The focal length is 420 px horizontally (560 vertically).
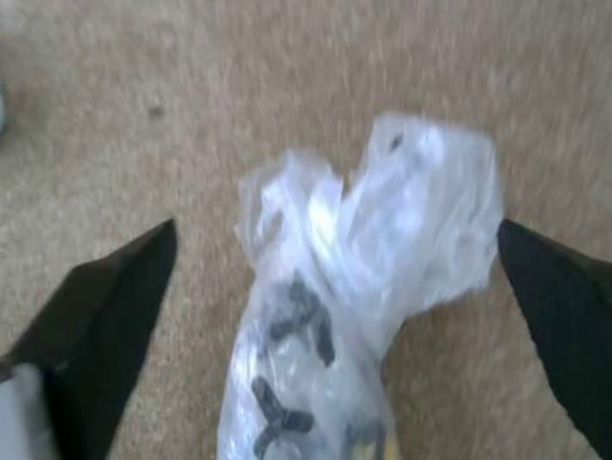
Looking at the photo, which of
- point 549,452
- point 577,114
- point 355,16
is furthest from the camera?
point 355,16

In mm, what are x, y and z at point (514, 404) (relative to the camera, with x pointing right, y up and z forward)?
(88, -56, 175)

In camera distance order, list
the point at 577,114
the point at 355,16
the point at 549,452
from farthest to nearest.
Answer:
1. the point at 355,16
2. the point at 577,114
3. the point at 549,452

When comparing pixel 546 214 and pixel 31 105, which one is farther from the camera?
pixel 31 105

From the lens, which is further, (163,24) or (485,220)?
(163,24)

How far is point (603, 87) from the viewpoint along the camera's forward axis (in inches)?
8.65

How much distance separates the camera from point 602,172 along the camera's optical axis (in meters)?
0.204

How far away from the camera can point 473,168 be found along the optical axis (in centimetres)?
16.7

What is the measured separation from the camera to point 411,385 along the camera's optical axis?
186mm

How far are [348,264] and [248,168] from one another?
0.104m

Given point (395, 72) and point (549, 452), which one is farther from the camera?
point (395, 72)

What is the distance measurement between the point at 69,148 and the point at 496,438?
274 millimetres

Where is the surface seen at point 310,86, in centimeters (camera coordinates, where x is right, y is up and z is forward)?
(0.3, 6.5, 25.3)

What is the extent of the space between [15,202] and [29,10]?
0.140 m

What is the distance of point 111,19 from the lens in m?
0.307

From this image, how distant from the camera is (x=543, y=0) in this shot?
0.808ft

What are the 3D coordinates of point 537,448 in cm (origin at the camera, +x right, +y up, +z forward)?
(9.5, -6.7, 16.8)

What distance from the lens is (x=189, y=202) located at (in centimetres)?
23.8

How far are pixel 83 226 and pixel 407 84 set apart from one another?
0.657 ft

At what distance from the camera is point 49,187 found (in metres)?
0.260

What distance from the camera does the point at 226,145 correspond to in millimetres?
248

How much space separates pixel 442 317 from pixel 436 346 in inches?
0.42

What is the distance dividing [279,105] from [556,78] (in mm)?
154
